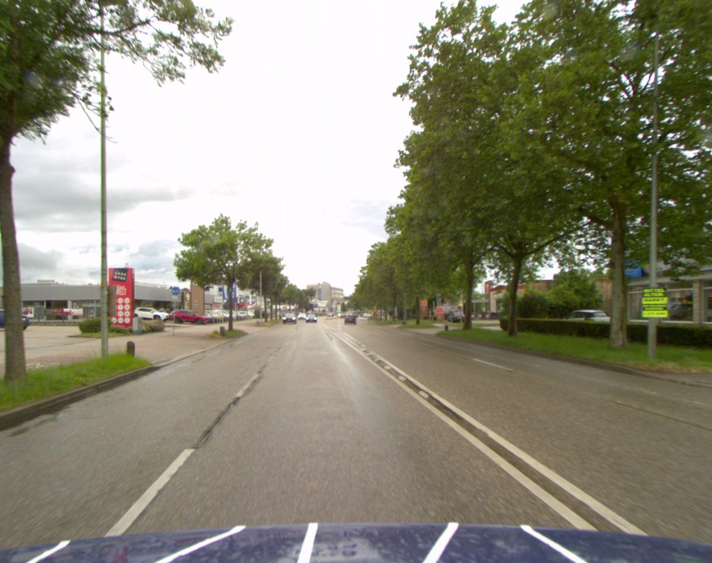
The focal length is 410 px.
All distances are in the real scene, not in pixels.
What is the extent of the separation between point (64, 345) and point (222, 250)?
9850mm

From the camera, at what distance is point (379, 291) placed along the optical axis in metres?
60.7

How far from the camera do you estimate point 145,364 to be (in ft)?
38.6

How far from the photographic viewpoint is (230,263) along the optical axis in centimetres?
2657

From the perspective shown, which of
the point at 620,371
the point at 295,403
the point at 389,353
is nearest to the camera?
the point at 295,403

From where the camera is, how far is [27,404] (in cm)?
658

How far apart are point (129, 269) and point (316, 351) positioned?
16565mm

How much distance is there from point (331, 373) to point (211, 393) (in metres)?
3.60

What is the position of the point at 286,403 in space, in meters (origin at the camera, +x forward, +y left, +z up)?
(7.45, 1.32, -2.27)

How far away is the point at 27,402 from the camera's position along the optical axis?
6.61 meters

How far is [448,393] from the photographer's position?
27.8ft

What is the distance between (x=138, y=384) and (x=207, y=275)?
18.0 metres

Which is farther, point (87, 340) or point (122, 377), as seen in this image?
point (87, 340)

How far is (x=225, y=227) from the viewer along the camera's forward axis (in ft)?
93.1

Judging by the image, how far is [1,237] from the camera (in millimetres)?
7019

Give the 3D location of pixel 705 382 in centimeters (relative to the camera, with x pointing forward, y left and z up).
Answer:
(1106, -856, -254)

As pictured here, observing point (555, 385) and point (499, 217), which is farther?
point (499, 217)

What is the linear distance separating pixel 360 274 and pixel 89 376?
56538 mm

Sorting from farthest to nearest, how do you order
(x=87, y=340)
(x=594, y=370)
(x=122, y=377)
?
(x=87, y=340) → (x=594, y=370) → (x=122, y=377)

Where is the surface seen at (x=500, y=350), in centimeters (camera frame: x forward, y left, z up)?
(2023, -670, -334)

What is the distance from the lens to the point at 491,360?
1554 cm

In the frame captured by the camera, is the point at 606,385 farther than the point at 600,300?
No

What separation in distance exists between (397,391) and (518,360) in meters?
8.66
